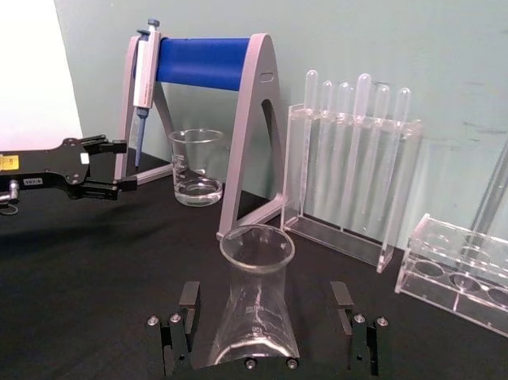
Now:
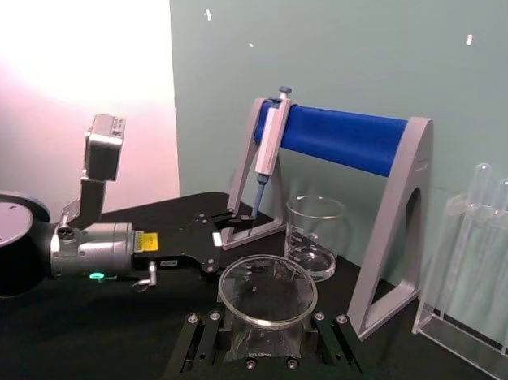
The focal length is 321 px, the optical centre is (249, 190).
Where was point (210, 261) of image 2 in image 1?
[76, 175]
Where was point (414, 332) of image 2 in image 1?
[281, 230]
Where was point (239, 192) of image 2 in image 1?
[126, 131]
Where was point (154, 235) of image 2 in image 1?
[15, 157]
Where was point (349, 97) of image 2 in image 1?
[218, 30]
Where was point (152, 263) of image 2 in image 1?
[13, 181]
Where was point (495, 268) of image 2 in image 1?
[337, 166]
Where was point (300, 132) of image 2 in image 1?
[171, 63]
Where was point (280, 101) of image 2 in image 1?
[149, 33]
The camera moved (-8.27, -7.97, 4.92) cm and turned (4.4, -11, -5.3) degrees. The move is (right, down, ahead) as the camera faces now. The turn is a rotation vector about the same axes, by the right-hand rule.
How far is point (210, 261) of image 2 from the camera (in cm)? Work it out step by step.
In image 1: (76, 175)
Lens distortion: small
With the camera's turn undone = (76, 175) rotated by (-4.4, 11, 5.3) degrees = (150, 188)
Shift in y = 188 − 261 = -73 px
Pixels from centre = 188 − 190 = -2 px
Depth = (focal length × move down − pixels from centre × move ahead) / shift = (321 × (-7.97) − (-2) × 4.92) / (-73) = (-2558.37 − (-9.84)) / (-73) = -2548.53 / (-73) = 34.9 cm
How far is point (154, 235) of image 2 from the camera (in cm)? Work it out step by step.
In image 1: (15, 157)
Lens distortion: small
With the camera's turn undone = (15, 157) rotated by (-4.4, 11, 5.3) degrees = (102, 168)
Shift in y = 168 − 235 = -67 px
Pixels from centre = 168 − 190 = -22 px
Depth = (focal length × move down − pixels from centre × move ahead) / shift = (321 × (-7.97) − (-22) × 4.92) / (-67) = (-2558.37 − (-108.24)) / (-67) = -2450.13 / (-67) = 36.6 cm
